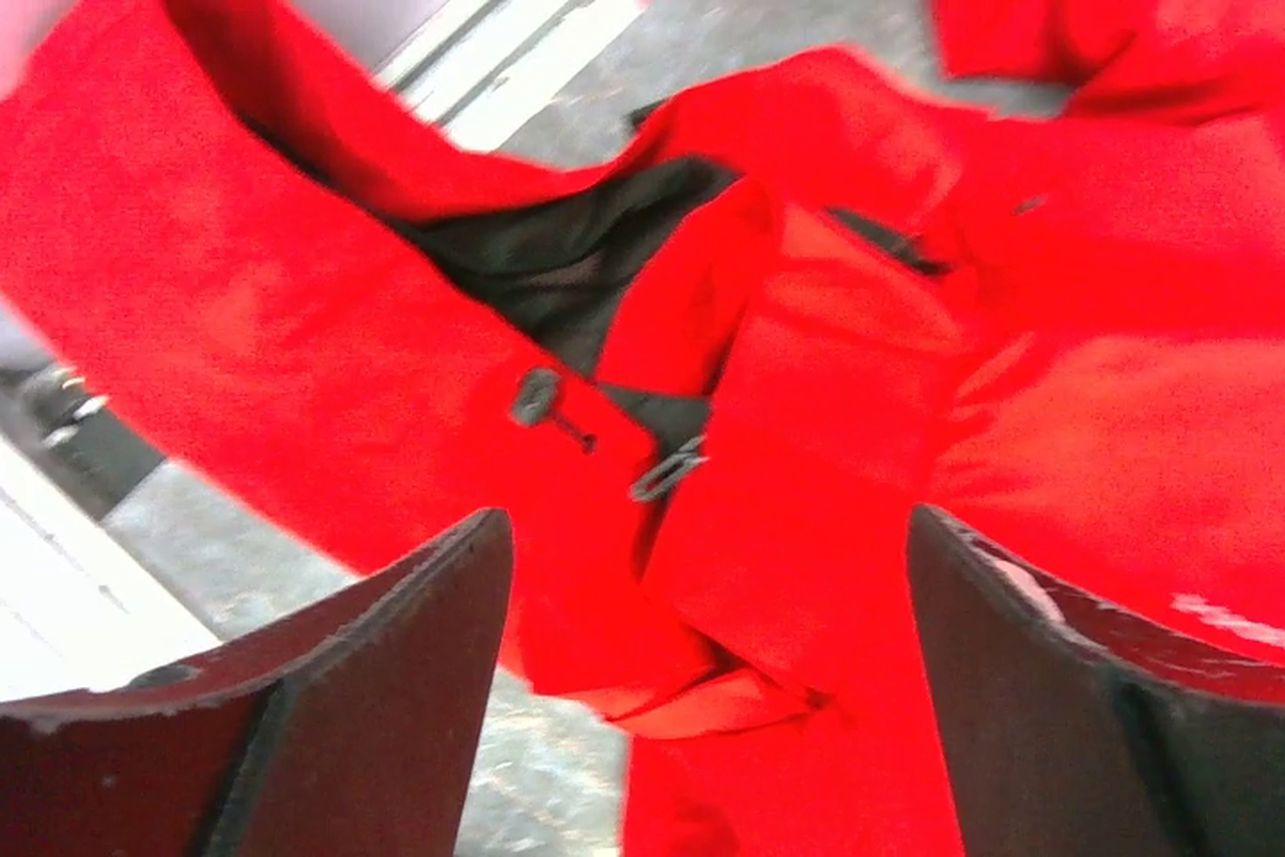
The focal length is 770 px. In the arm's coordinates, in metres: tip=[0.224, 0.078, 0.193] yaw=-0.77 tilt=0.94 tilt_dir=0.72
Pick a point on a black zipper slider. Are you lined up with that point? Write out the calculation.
Black zipper slider: at (655, 482)
Where the gripper would land if lowered vertically: (668, 502)
Gap right in the image ~ -0.005 m
Gap up in the image ~ 0.008 m
Image right, in the arm's axes = (cos(yaw), sin(yaw)) = (cos(-0.77), sin(-0.77)) = (0.718, -0.696)
Image up, in the arm's axes = (-sin(yaw), cos(yaw)) = (0.696, 0.718)
Move = gap right * image right + gap up * image up = -0.005 * (0.718, -0.696) + 0.008 * (0.696, 0.718) = (0.002, 0.009) m
Target = tip + move = (0.224, 0.078) + (0.002, 0.009) = (0.226, 0.087) m
Length of the move = sqrt(0.002**2 + 0.009**2) = 0.009 m
Lined up (within 0.02 m)? 0.009 < 0.02, so yes
